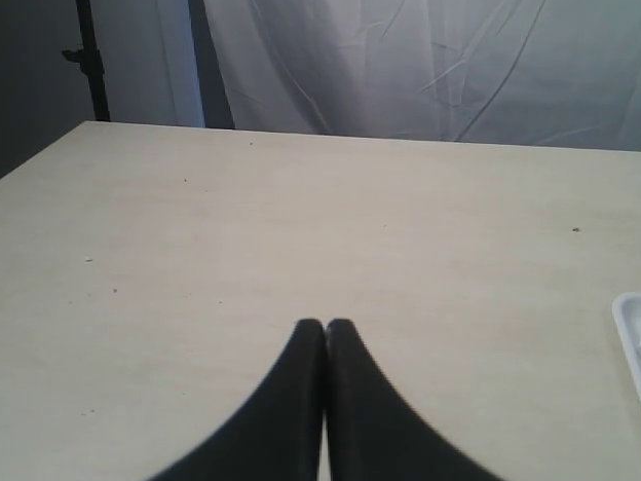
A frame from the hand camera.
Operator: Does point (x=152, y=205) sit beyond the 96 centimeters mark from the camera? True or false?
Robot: false
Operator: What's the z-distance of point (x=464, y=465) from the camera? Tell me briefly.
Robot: Looks like 6.5 centimeters.
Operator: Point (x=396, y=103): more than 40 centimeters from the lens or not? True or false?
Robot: true
